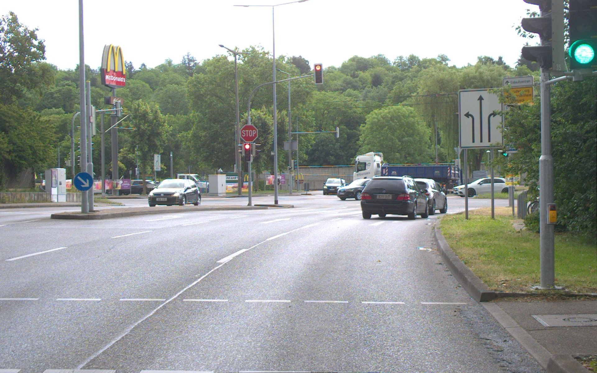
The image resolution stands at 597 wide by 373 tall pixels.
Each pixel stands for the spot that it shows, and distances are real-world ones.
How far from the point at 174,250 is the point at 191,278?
4.92m

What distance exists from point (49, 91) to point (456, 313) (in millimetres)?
51703

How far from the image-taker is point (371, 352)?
890 centimetres

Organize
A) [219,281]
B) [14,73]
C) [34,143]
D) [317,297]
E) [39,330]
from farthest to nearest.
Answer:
[14,73] → [34,143] → [219,281] → [317,297] → [39,330]

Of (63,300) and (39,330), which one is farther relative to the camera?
(63,300)

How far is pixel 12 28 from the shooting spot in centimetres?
5840

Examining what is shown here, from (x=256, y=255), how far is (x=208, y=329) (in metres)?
8.14

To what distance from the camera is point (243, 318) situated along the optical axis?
10.7m

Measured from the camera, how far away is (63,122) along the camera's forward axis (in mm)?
57054

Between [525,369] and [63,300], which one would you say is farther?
[63,300]

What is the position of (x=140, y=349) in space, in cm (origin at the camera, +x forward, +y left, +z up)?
(889, 130, -139)

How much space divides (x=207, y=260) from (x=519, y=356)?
30.0 ft

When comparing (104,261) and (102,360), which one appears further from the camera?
(104,261)

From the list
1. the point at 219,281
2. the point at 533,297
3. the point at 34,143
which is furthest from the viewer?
the point at 34,143

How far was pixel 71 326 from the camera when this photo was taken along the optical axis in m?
10.0

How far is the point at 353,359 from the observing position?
844 centimetres

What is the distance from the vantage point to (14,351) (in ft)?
28.2

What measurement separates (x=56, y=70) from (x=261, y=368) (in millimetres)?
53095

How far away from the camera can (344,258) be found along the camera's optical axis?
59.3ft

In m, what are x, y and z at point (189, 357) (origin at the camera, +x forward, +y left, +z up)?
(8.50, 0.85, -1.39)

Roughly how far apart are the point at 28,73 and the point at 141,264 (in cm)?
4361

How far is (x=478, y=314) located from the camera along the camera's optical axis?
11148 millimetres

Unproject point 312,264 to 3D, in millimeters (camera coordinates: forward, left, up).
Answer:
(16704, -251, -1277)
